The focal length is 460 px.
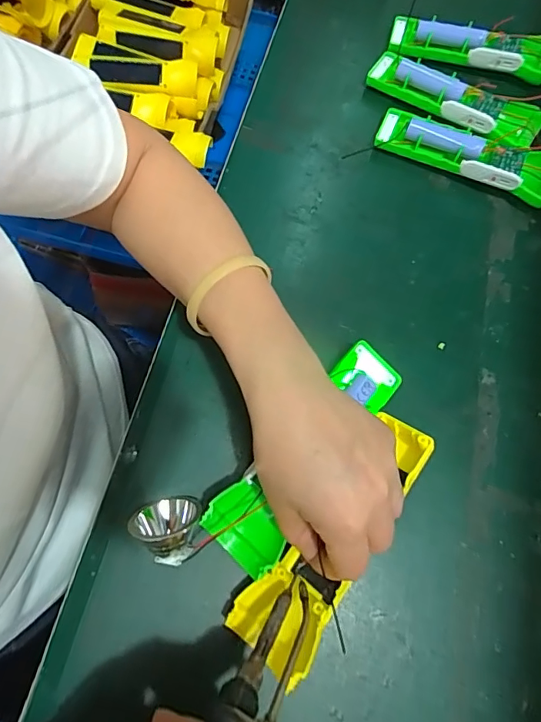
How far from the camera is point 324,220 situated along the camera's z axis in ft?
1.270

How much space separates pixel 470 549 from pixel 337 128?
0.359 metres

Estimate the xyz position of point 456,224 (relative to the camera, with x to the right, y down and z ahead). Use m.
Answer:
(0.162, -0.122, 0.397)

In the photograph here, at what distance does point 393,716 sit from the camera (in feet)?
1.012

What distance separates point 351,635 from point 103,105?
355 millimetres

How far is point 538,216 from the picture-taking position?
404 mm

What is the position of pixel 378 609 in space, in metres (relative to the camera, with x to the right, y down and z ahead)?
(0.066, 0.151, 0.322)

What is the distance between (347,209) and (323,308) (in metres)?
0.094

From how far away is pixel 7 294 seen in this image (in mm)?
209

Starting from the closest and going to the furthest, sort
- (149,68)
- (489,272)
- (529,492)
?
(529,492) < (489,272) < (149,68)

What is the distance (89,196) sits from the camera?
0.866ft

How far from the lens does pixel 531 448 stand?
35.5 centimetres

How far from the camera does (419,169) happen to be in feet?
1.344

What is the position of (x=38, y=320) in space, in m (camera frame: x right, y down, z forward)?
(-0.121, -0.023, 0.235)

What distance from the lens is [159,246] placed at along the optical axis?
282 mm

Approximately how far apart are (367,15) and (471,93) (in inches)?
6.58

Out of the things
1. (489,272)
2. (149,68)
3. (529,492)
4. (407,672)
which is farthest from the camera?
(149,68)

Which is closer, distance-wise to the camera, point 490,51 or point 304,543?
point 304,543

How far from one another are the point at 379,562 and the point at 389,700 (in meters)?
0.070

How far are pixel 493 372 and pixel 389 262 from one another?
11.5cm

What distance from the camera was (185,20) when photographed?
59.4 centimetres

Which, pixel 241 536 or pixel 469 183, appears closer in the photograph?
pixel 241 536

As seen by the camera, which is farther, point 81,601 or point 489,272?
point 489,272
